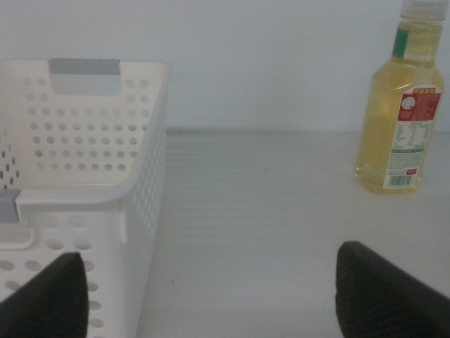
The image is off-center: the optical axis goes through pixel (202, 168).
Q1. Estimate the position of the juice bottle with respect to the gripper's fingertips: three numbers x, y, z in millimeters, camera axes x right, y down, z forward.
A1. (194, -97, 310)

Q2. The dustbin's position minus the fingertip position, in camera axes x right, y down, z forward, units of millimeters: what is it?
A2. (-183, -20, 361)

